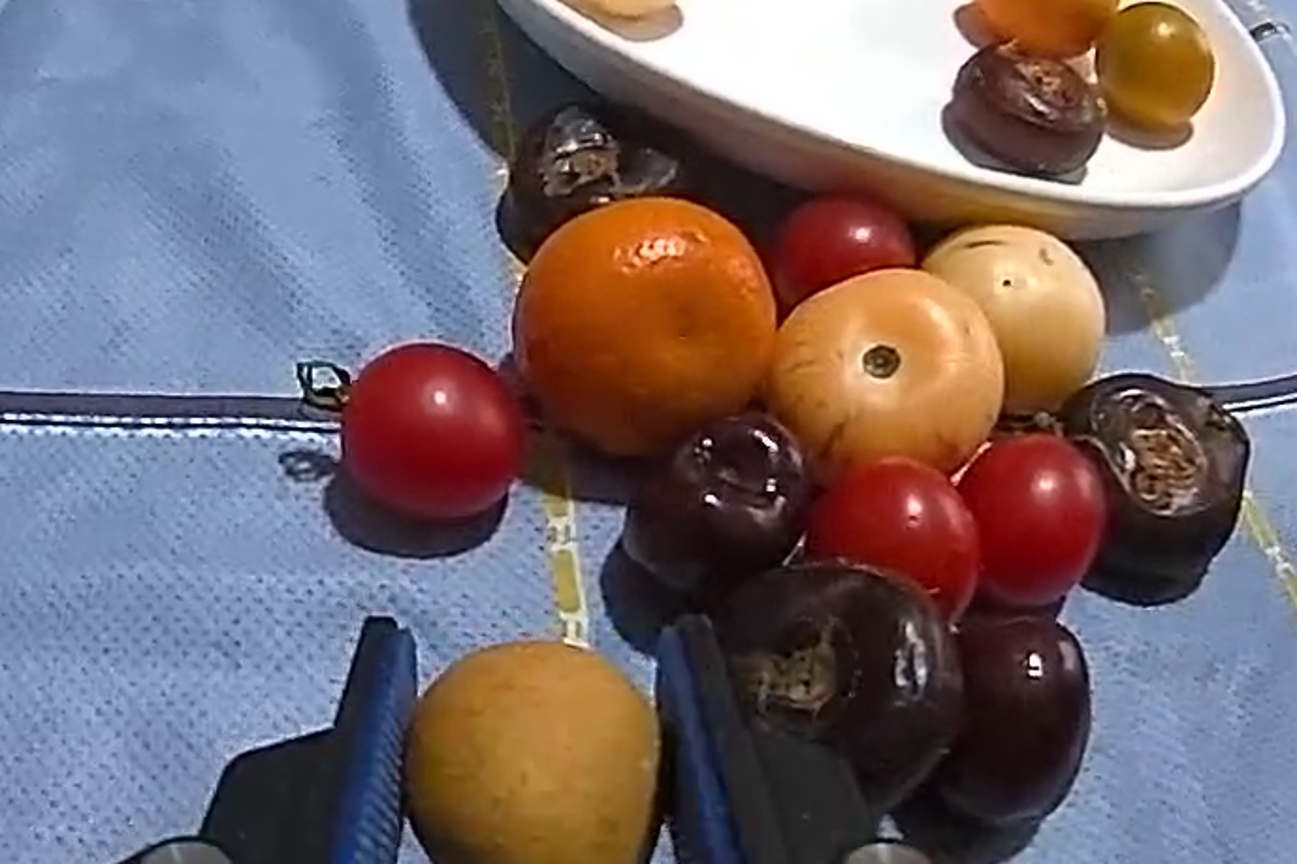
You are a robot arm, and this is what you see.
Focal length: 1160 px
Using a heat-style depth colormap where near is light and far is dark, would the small orange fruit @ <646, 315> or the small tan round fruit @ <531, 757> be the darker patch? Select the small orange fruit @ <646, 315> or the small tan round fruit @ <531, 757>.
a) the small orange fruit b) the small tan round fruit
a
If a fog effect that thickens with distance were added to this image, which of the small tan round fruit @ <531, 757> or the small orange fruit @ <646, 315> would stay more clearly visible?
a) the small orange fruit b) the small tan round fruit
b
